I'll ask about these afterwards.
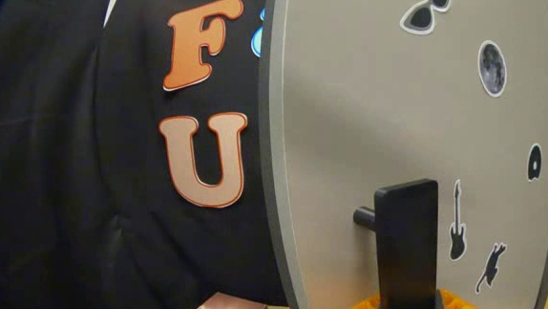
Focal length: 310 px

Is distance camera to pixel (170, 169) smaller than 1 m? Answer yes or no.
Yes
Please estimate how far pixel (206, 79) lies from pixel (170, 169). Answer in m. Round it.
roughly 0.28 m
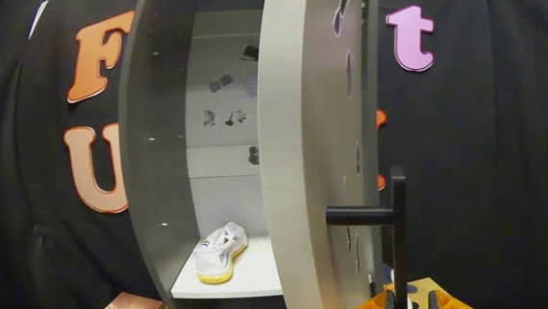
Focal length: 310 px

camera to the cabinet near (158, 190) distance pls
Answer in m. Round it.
Roughly 0.52 m.
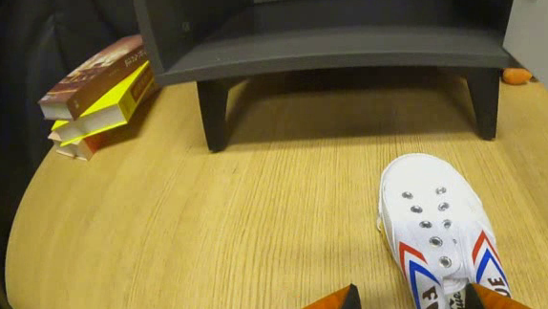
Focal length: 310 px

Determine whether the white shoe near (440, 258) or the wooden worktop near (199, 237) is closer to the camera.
The white shoe is nearer the lens.
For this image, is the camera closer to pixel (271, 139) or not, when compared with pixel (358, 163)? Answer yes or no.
No
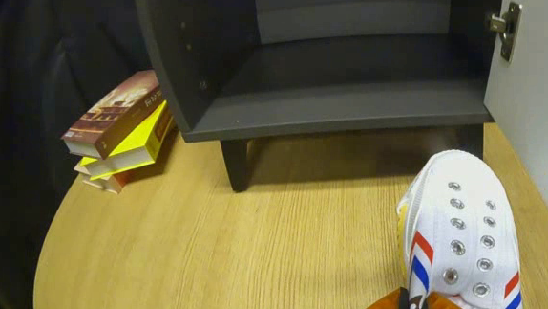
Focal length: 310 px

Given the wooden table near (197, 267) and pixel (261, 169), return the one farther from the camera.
Pixel (261, 169) is further.
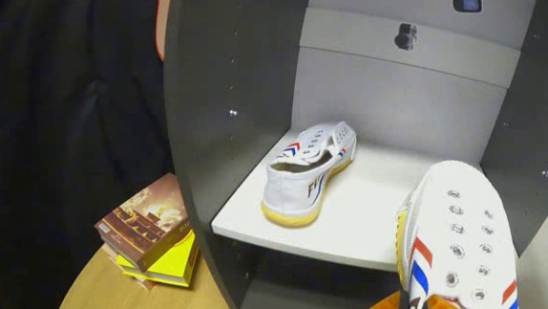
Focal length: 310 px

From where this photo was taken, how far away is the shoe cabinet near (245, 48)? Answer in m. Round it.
It's 0.33 m away.
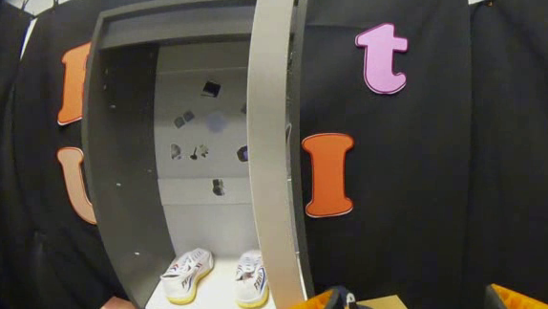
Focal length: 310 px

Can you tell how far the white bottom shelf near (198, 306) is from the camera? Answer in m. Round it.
Approximately 0.55 m.
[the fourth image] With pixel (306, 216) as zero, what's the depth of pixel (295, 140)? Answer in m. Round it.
by 0.12 m
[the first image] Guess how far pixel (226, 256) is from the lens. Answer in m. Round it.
0.83 m, roughly.
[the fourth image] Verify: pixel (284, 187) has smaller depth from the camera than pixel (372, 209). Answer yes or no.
No
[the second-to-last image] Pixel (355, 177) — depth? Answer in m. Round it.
Somewhere near 0.41 m.
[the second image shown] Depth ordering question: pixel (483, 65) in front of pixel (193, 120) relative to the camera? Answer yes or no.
No
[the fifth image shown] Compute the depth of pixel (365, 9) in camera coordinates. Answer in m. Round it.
Roughly 0.41 m.
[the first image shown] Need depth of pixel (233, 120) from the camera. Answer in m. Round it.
The depth is 0.78 m.
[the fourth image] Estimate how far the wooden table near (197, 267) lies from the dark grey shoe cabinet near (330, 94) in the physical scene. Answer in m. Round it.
Best guess: 0.26 m.
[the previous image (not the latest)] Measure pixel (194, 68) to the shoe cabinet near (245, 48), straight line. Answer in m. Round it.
About 0.09 m.
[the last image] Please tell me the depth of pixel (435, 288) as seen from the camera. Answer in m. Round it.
Looks like 1.00 m.
